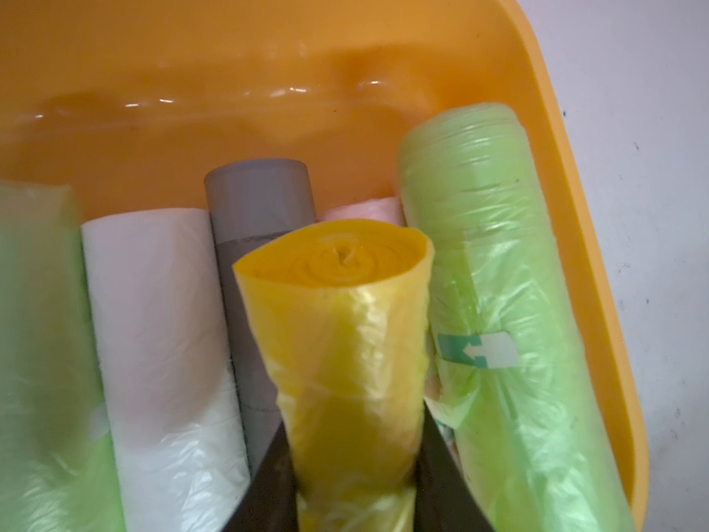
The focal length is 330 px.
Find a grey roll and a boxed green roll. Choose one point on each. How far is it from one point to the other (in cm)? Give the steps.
Grey roll: at (260, 203), depth ~ 12.7 cm
Boxed green roll: at (517, 406), depth ~ 10.2 cm
Offset in the image plane ~ 10.7 cm
Depth offset = 12.7 - 10.2 = 2.5 cm
Straight-line distance = sqrt(offset in the image plane**2 + depth offset**2) = sqrt(10.7**2 + 2.5**2) = 11.0 cm
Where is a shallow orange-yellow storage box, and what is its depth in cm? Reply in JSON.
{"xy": [101, 69], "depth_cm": 13.6}
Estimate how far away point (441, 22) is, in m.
0.16
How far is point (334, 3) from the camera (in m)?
0.14
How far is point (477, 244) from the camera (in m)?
0.11
